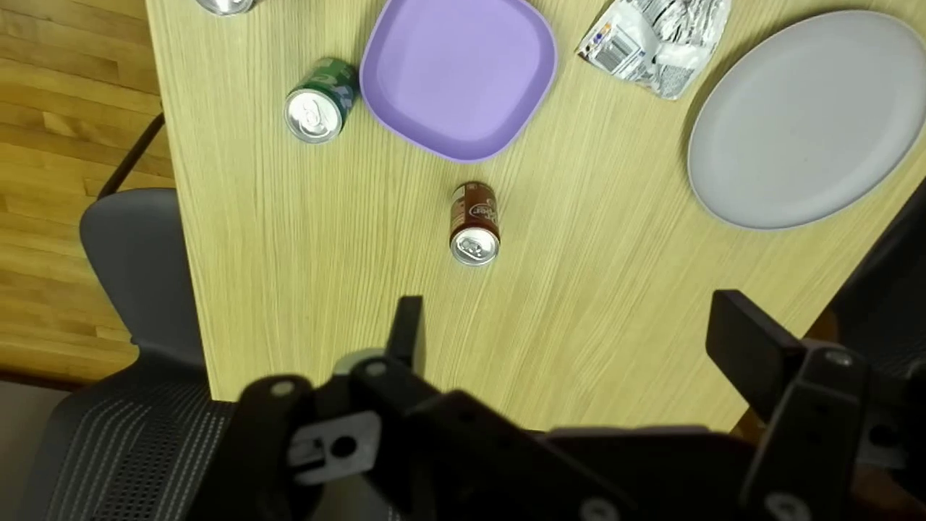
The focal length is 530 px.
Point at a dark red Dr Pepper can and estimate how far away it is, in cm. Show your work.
Location: (473, 218)
Opposite edges: (450, 223), (498, 223)
Size in the image = 498 - 450 = 48 px
Real size ~ 5.3 cm
Depth = focal length * real size / size in the image = 530 * 5.3 / 48 = 58.5 cm
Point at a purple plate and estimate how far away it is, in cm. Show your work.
Location: (459, 72)
Opposite edges: (359, 81), (553, 81)
Size in the image = 553 - 359 = 194 px
Real size ~ 20.1 cm
Depth = focal length * real size / size in the image = 530 * 20.1 / 194 = 54.9 cm
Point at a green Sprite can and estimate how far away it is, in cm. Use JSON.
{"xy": [319, 100], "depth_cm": 48.9}
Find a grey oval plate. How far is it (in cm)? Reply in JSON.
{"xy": [809, 119], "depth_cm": 58.7}
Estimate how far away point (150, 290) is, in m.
1.122
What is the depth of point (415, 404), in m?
0.099
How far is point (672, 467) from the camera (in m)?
0.088
